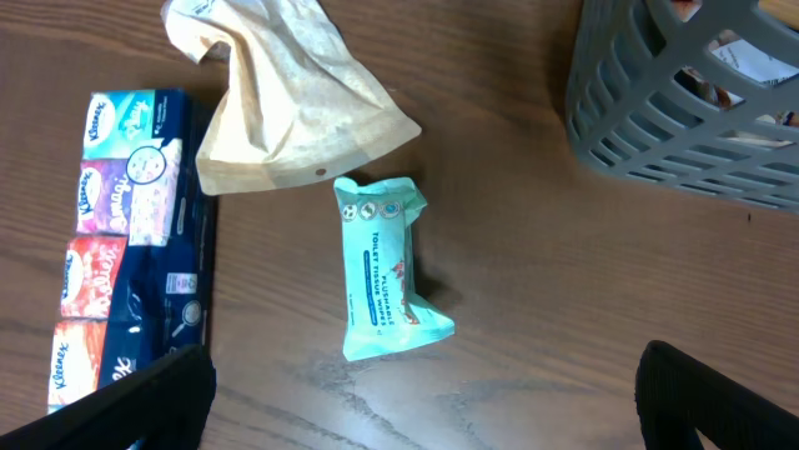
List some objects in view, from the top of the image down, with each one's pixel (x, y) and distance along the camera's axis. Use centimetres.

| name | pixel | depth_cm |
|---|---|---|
| crumpled beige paper bag | [296, 109] | 29.1 |
| gray plastic basket | [627, 116] | 19.3 |
| toilet tissue wipes packet | [386, 315] | 26.0 |

